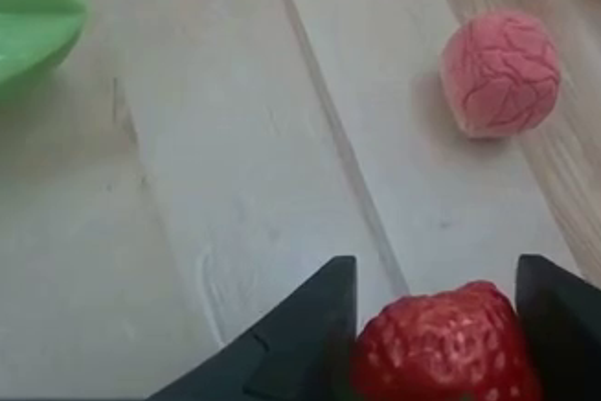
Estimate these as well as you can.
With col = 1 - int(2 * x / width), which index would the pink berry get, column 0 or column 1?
column 0
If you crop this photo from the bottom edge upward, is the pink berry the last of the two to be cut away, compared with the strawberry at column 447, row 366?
yes
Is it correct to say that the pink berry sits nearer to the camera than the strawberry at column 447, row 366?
no
